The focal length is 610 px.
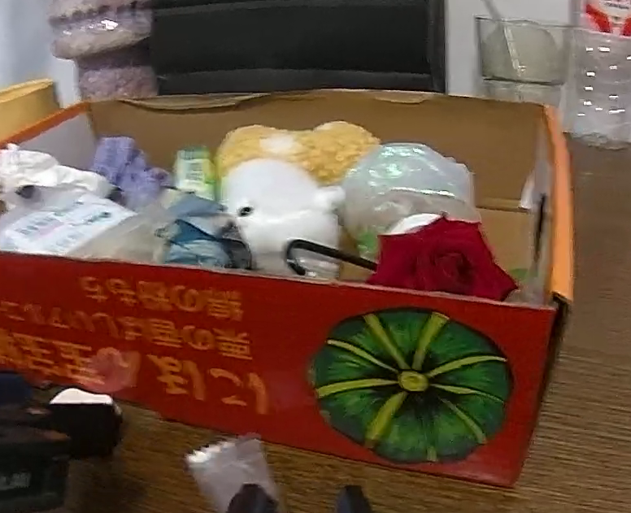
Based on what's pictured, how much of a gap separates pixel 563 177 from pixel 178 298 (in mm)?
152

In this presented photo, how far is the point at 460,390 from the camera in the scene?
164mm

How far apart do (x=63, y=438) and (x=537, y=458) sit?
0.504 ft

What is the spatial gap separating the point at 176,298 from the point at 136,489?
0.069 m

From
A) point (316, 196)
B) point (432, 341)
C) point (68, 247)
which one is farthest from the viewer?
point (316, 196)

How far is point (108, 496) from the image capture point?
186 mm

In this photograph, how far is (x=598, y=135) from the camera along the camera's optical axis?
1.683 ft

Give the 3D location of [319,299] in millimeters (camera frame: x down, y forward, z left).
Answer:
(12, 164, -1)

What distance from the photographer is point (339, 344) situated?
0.557ft

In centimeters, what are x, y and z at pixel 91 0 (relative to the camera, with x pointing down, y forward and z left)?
(-25.9, 53.0, 21.4)

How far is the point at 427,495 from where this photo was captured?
181mm

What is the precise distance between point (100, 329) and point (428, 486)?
12.4 centimetres

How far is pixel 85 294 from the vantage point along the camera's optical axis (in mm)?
195

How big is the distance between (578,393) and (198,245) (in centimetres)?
16.8

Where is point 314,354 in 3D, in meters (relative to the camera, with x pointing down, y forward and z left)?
(0.029, 0.175, 0.000)

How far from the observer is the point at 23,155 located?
0.349 m

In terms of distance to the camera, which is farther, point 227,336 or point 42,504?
point 227,336

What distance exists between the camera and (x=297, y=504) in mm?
181

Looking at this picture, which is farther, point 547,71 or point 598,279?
point 547,71

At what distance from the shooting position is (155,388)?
20.8 centimetres

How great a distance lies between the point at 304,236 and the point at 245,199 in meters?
0.036

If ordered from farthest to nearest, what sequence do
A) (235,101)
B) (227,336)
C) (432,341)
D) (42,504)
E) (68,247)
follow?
(235,101)
(68,247)
(227,336)
(432,341)
(42,504)

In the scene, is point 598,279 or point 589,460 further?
point 598,279
